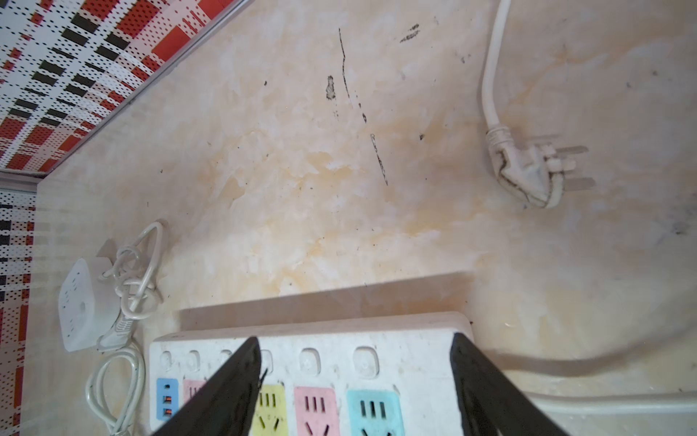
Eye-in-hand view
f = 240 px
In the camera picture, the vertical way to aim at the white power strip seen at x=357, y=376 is down.
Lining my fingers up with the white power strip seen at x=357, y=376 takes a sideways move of 0.3 centimeters right.
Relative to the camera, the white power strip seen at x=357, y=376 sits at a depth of 14.9 centimeters.
